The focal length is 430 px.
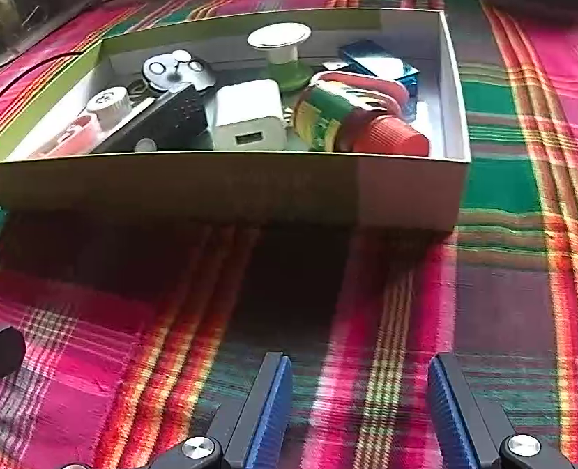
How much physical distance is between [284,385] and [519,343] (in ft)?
0.254

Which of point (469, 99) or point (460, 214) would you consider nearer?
point (460, 214)

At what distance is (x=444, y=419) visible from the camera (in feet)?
0.304

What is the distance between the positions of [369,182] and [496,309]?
6.2 cm

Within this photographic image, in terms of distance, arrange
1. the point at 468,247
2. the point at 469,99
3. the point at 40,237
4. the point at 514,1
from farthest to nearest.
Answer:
the point at 514,1, the point at 469,99, the point at 40,237, the point at 468,247

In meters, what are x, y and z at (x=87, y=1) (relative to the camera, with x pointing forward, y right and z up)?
(0.584, -0.350, 0.387)

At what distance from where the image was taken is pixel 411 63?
242mm

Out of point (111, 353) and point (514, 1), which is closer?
point (111, 353)

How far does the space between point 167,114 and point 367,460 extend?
17.2cm

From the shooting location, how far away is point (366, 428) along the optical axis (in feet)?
0.374

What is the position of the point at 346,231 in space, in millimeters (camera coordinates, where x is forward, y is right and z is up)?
(164, 22, 1)

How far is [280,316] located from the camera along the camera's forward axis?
0.474 feet

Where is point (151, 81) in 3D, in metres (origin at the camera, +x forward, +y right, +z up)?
(0.232, -0.082, 0.089)

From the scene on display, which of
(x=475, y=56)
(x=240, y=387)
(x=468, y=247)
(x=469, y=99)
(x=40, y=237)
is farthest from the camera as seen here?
(x=475, y=56)

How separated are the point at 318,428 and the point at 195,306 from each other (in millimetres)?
63

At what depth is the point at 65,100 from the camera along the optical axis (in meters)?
0.254

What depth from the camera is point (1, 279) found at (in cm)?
18.0

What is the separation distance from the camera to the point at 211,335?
143 mm

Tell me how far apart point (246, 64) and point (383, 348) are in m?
0.211

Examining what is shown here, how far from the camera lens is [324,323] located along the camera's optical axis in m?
0.140

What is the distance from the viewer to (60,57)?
380mm

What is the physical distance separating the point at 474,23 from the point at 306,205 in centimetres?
25.5

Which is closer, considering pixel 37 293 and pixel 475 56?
pixel 37 293
